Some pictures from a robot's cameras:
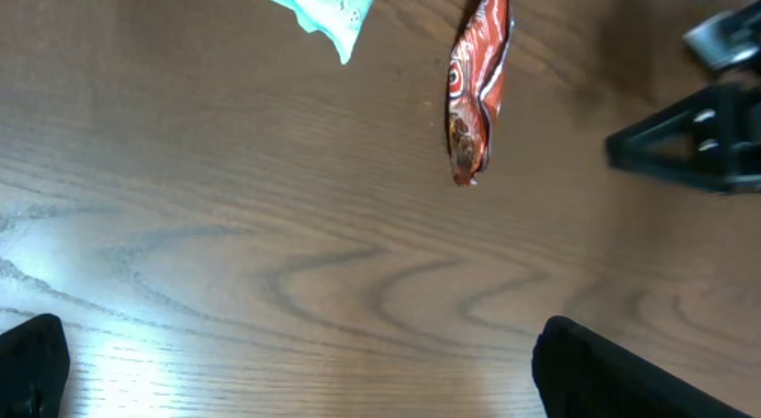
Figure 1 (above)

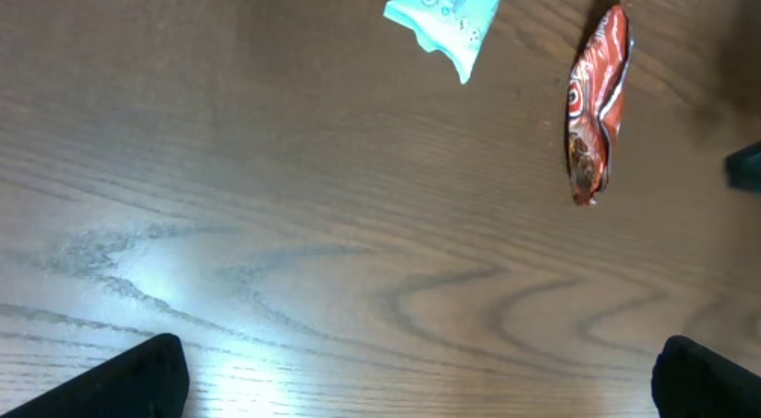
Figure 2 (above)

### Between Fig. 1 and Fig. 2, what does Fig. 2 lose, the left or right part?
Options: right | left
right

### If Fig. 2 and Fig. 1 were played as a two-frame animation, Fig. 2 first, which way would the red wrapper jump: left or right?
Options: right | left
left

